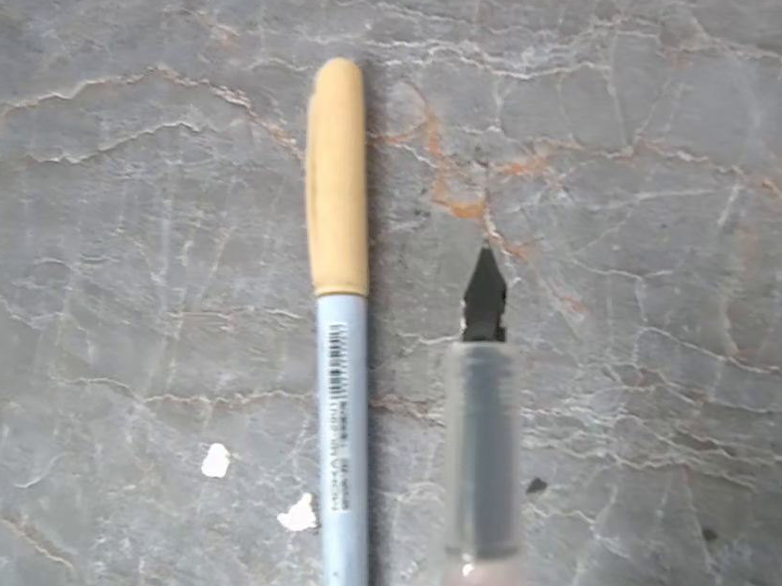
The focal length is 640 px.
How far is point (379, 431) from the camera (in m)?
0.162
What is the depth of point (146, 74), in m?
0.204
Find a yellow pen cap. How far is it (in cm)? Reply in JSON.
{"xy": [336, 109], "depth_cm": 16.6}
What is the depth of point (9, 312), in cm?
21.0
